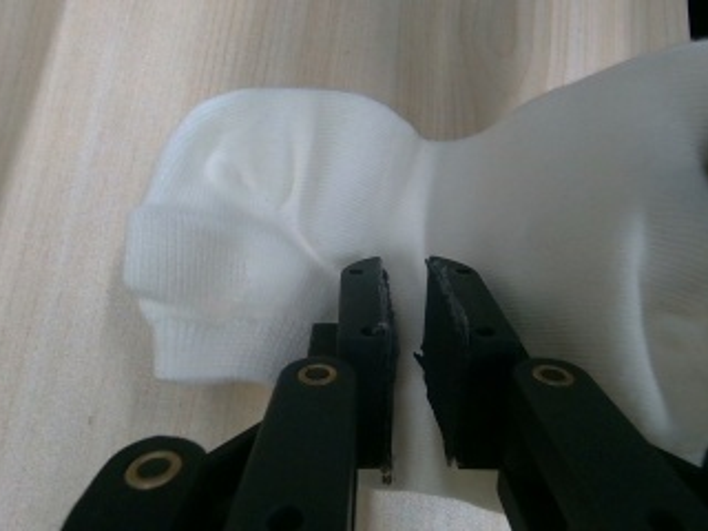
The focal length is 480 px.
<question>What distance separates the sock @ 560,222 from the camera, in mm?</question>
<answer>80mm</answer>
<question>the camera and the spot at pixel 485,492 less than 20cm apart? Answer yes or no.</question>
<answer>yes</answer>
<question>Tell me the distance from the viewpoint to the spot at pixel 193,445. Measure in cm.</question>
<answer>5.7cm</answer>
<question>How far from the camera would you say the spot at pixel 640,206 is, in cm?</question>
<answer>6.8cm</answer>
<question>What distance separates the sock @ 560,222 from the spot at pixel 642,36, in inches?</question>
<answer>5.1in</answer>
